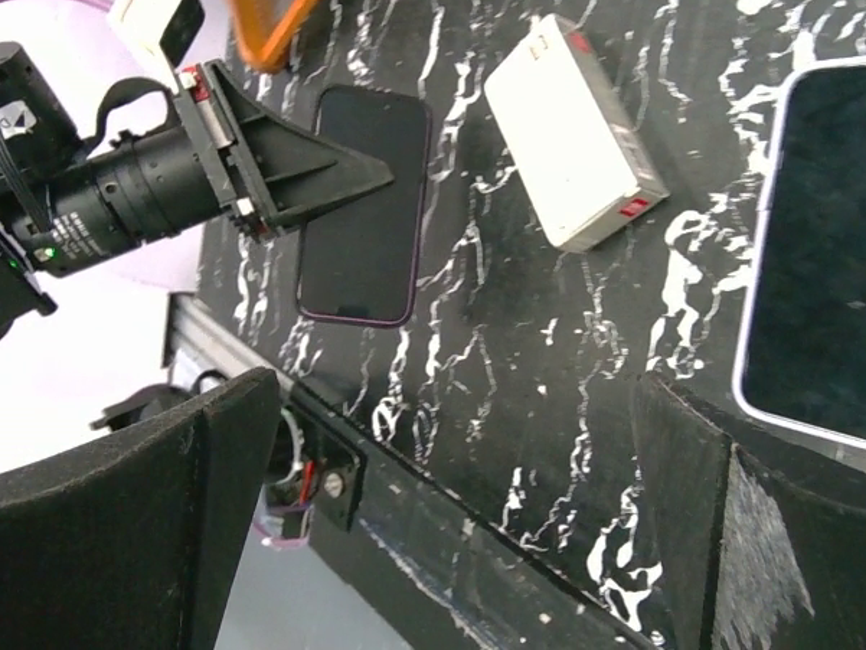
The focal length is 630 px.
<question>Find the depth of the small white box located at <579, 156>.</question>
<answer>That's 30.9 cm.</answer>
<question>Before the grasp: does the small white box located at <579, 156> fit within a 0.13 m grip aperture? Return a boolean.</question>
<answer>True</answer>
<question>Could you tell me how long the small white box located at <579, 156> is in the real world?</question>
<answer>I'd put the small white box located at <579, 156> at 11.4 cm.</answer>
